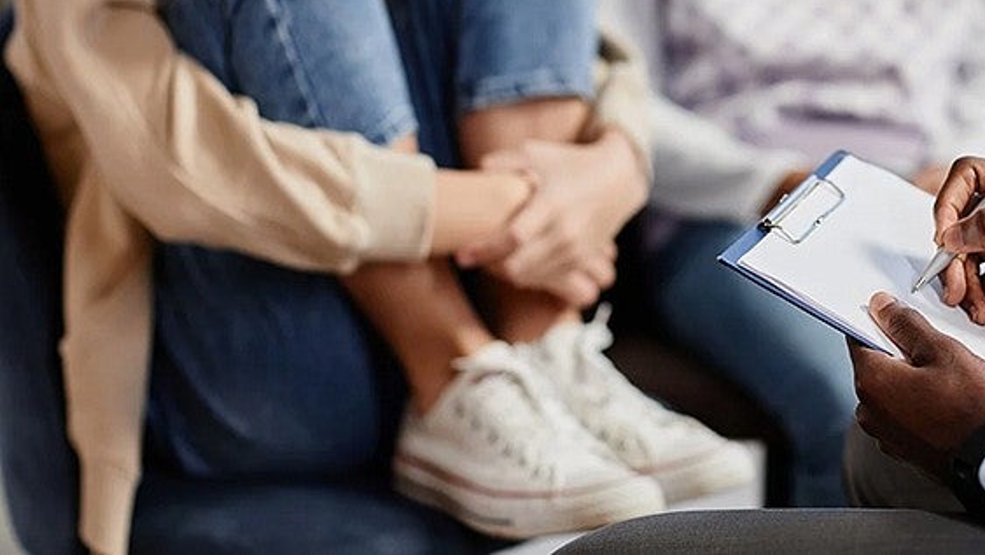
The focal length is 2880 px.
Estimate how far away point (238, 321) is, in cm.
185.3
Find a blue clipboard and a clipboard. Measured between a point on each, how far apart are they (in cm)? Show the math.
Blue clipboard: pixel (795, 231), depth ~ 158.3 cm
Clipboard: pixel (896, 245), depth ~ 161.2 cm
Difference across the image ~ 5.8 cm
Depth difference = 161.2 - 158.3 = 2.9 cm
Distance = sqrt(difference across the image**2 + depth difference**2) = sqrt(5.8**2 + 2.9**2) = 6.5 cm
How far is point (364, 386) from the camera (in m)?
1.882
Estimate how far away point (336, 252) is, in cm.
179.6
